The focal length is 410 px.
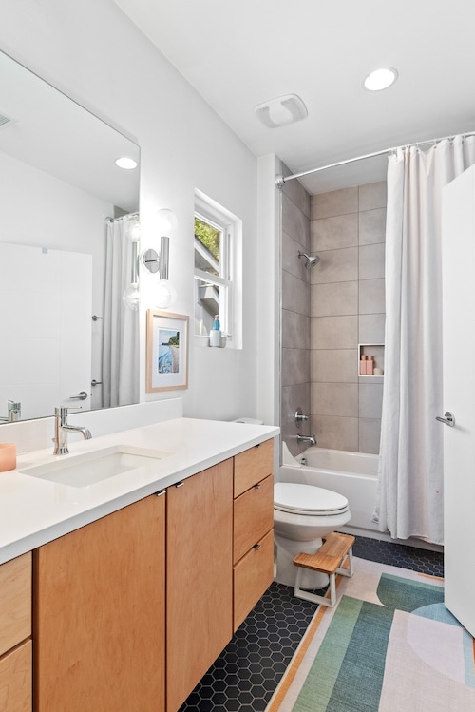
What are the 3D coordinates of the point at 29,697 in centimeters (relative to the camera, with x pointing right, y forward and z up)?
(-35, 67, -58)

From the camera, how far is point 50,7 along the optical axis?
1332mm

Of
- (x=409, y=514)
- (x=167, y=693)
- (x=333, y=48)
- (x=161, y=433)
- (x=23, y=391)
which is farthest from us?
(x=409, y=514)

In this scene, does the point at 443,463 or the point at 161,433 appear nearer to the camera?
the point at 161,433

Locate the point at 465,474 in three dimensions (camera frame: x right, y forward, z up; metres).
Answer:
(0.97, 1.74, -0.51)

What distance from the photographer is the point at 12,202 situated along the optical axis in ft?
3.94

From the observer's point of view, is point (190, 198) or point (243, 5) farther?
point (190, 198)

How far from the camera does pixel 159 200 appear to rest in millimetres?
1840

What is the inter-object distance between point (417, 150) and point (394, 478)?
1.97 meters

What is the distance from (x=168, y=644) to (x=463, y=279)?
68.6 inches

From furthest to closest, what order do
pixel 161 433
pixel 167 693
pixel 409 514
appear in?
pixel 409 514 > pixel 161 433 > pixel 167 693

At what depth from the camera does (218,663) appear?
4.93 feet

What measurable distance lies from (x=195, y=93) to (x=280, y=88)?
45 cm

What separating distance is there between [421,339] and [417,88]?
1.34 meters

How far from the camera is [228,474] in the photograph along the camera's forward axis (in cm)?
131

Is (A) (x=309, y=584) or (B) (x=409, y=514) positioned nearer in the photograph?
(A) (x=309, y=584)

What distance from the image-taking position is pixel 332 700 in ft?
4.40

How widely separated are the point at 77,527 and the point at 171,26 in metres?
1.98

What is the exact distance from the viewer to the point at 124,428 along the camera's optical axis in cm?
161

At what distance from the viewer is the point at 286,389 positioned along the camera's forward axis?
9.59ft

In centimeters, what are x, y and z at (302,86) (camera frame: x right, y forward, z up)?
(34, 215, 140)

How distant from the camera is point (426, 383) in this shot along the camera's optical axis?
237 centimetres

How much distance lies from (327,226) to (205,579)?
10.0 feet
